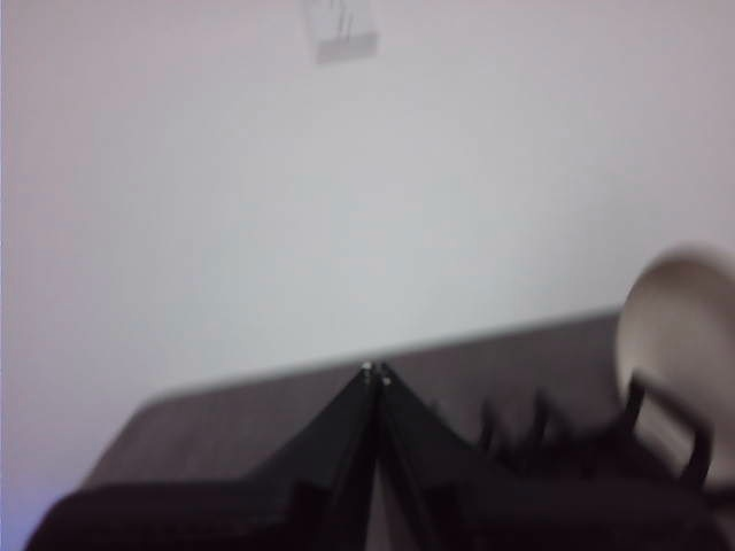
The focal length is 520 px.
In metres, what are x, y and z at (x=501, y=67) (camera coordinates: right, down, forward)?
(0.177, -0.297, 0.743)

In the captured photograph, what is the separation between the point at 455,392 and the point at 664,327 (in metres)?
0.277

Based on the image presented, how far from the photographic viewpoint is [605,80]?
0.761 meters

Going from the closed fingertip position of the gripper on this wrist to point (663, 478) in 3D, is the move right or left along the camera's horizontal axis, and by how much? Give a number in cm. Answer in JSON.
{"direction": "right", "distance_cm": 24.8}

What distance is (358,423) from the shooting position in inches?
3.92

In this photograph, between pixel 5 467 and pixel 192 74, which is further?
pixel 5 467

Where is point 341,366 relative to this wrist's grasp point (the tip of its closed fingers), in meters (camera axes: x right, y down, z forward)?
(-0.054, 0.116, 0.688)

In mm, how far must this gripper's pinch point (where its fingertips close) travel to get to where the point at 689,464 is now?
411

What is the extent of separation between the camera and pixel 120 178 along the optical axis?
732 mm

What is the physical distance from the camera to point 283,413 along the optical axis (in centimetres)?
71.4

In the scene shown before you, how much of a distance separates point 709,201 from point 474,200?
0.375m

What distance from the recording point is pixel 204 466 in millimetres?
632

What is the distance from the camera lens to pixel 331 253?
0.789 m

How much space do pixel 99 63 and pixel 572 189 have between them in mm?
693

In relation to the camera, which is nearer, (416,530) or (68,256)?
(416,530)

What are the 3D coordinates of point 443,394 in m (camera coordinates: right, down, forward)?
(0.090, 0.156, 0.689)

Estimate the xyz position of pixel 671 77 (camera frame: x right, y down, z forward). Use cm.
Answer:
(43.3, -29.2, 76.8)

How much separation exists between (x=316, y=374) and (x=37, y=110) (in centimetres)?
53.3

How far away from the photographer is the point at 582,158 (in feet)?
2.590

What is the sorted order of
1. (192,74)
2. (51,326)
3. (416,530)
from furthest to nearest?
(51,326) > (192,74) > (416,530)

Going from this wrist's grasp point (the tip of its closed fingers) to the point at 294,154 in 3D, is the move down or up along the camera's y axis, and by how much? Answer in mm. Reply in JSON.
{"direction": "up", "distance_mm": 202}

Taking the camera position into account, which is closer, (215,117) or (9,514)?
(215,117)

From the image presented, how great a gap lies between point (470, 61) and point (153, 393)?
68.5cm

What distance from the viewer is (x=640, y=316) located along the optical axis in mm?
515

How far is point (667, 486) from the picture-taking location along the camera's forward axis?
0.442m

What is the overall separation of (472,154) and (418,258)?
0.574 feet

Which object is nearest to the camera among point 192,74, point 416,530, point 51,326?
point 416,530
